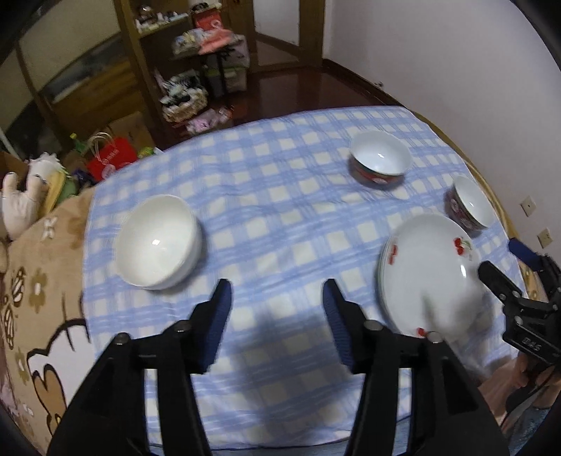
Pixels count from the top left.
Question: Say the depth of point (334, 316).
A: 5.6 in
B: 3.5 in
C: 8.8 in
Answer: B

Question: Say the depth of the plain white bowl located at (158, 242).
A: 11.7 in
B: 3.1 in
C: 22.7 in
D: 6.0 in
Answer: A

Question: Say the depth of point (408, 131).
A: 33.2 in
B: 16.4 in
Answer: B

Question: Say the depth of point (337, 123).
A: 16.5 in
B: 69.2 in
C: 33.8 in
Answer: A

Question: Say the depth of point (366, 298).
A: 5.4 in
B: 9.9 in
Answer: B

